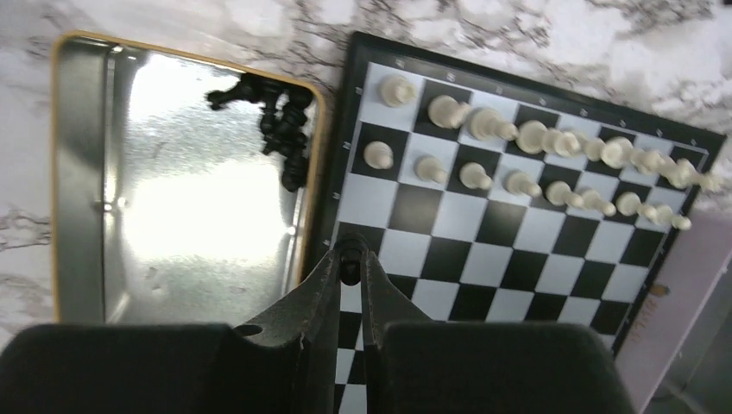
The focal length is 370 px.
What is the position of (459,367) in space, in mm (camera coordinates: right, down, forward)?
(8, 13, 32)

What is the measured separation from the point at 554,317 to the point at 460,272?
0.097 metres

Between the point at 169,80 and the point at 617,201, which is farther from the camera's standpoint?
the point at 617,201

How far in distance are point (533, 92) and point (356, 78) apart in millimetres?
110

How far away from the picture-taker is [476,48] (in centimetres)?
23.1

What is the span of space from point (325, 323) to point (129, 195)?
19.2cm

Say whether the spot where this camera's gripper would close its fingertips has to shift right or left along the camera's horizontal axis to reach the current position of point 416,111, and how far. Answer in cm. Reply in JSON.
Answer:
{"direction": "right", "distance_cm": 3.5}

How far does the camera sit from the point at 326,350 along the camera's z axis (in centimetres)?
8.8

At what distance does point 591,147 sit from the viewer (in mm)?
246

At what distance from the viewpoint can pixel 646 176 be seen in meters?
0.265

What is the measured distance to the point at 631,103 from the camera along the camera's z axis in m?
0.262

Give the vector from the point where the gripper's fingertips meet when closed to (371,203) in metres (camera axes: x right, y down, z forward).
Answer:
(0.009, -0.024, 0.086)

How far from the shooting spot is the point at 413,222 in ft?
0.803

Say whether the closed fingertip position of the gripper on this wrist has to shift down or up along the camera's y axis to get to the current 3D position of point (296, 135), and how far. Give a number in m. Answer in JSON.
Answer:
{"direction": "up", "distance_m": 0.062}

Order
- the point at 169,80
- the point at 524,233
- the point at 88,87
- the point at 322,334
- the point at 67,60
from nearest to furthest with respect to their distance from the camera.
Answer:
the point at 322,334, the point at 67,60, the point at 88,87, the point at 169,80, the point at 524,233

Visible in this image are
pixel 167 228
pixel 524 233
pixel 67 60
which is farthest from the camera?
pixel 524 233

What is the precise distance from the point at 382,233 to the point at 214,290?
0.393 feet

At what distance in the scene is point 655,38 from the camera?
0.817 ft

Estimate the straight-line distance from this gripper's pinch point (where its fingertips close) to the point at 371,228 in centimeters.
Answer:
9.3

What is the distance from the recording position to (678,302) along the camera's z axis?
11.20 inches

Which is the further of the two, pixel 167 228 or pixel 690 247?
pixel 690 247

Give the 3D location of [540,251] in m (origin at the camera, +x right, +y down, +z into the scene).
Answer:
(0.124, 0.029, 0.270)

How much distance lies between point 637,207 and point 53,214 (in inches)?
13.86

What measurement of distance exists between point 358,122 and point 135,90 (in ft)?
0.407

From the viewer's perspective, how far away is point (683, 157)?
0.265 metres

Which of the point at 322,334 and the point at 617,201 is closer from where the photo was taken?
the point at 322,334

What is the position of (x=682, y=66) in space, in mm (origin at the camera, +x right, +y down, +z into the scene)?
(219, -102, 260)
